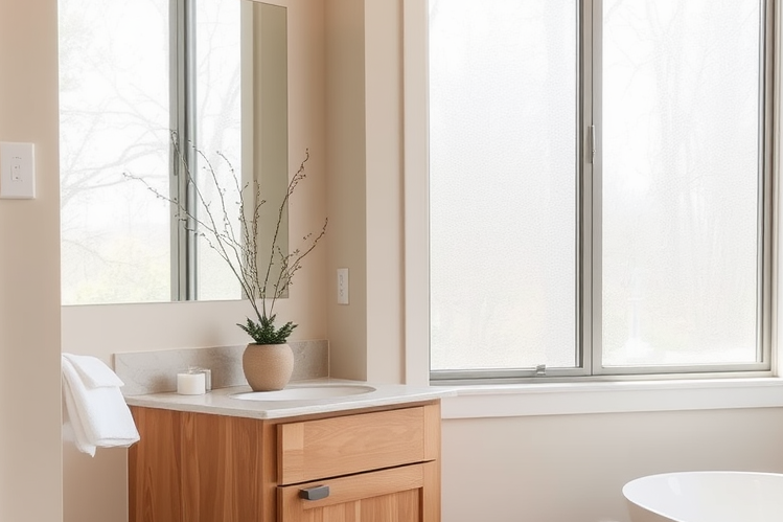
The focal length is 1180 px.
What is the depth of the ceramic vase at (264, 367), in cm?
320.3
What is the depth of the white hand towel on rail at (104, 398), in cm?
268.0
